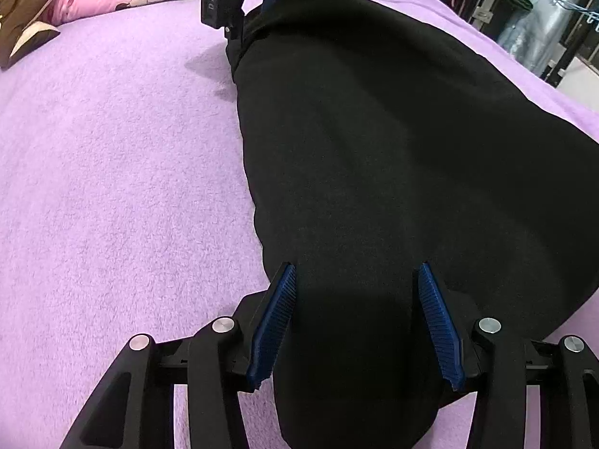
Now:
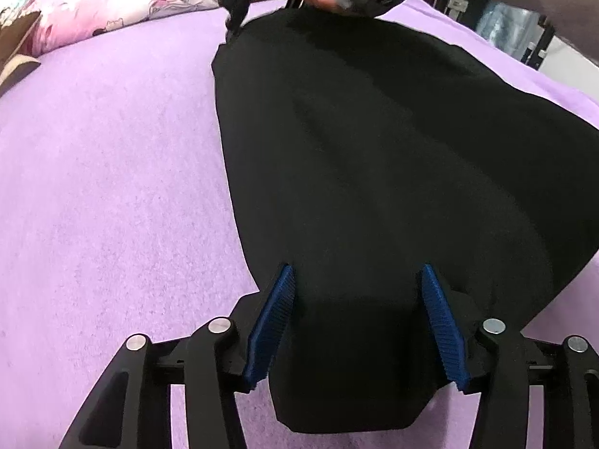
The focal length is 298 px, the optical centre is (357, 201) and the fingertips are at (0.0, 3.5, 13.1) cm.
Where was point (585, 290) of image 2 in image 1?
[588, 310]
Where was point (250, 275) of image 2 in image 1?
[263, 269]
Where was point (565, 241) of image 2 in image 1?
[576, 265]
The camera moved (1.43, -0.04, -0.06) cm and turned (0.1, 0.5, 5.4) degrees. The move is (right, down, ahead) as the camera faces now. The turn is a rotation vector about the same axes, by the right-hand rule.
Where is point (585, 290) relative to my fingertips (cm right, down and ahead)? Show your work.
In image 1: (588, 310)
Lens distortion: too large to triangulate
Estimated depth: about 20.7 cm
Right of the camera: about 21.2 cm
Down from the camera: about 8.2 cm
From the fingertips = (right, down, depth) - fingertips = (21.2, 8.2, 20.7) - (0.0, 3.5, 13.1) = (21.2, 4.7, 7.6) cm
Would closing now pinch that exact spot? no
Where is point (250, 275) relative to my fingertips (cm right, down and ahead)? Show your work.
In image 1: (263, 269)
Lens distortion: too large to triangulate
Estimated depth: about 17.3 cm
Right of the camera: about -6.7 cm
Down from the camera: about 4.6 cm
From the fingertips = (right, down, depth) - fingertips = (-6.7, 4.6, 17.3) - (0.0, 3.5, 13.1) = (-6.7, 1.1, 4.2) cm
Would closing now pinch that exact spot? no
